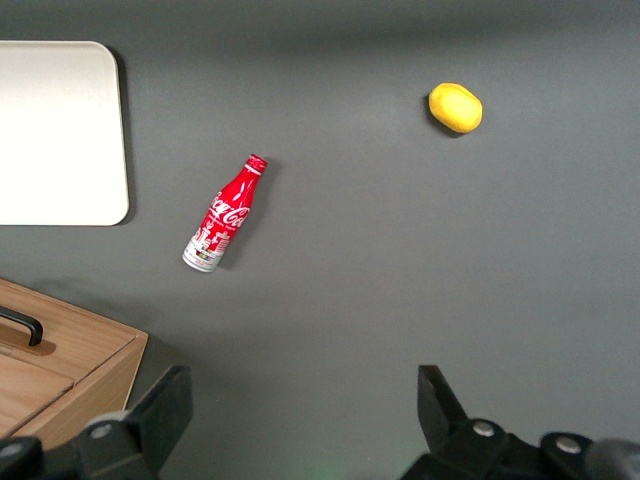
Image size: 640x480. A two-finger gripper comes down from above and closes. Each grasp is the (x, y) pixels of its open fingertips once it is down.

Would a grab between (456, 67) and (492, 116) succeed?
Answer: No

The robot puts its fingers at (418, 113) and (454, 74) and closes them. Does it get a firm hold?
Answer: No

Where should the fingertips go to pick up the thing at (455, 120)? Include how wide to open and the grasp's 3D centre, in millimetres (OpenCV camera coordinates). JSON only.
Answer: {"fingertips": [[436, 129], [470, 89]], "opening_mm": 76, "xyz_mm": [190, -194, 568]}

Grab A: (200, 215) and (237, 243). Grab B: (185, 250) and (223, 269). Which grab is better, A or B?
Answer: A

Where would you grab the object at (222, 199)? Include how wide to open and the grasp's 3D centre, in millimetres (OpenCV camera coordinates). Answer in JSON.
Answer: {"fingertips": [[207, 200], [248, 226]], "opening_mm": 71, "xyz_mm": [-143, -40, 574]}

